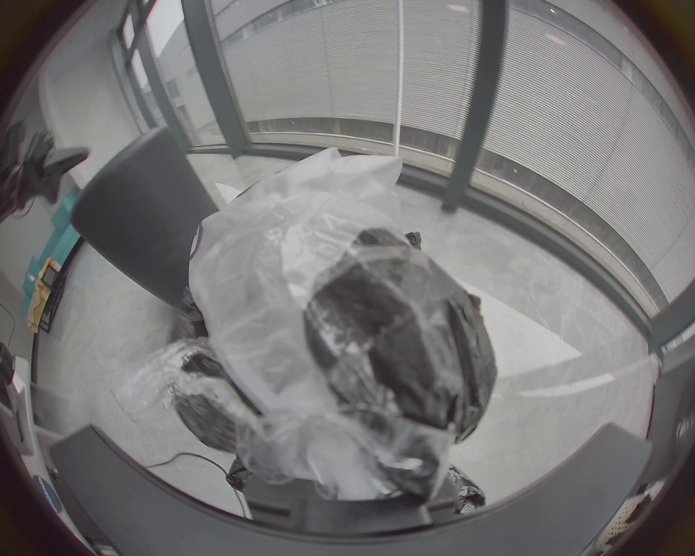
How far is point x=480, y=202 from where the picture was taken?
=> 60.7 cm.
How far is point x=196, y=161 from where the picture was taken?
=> 138.6 cm.
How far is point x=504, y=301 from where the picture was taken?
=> 43.9 cm.
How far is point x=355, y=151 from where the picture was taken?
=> 85.5 cm.
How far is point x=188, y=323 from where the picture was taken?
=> 21.5 cm.
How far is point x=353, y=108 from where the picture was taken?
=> 65.7 cm.
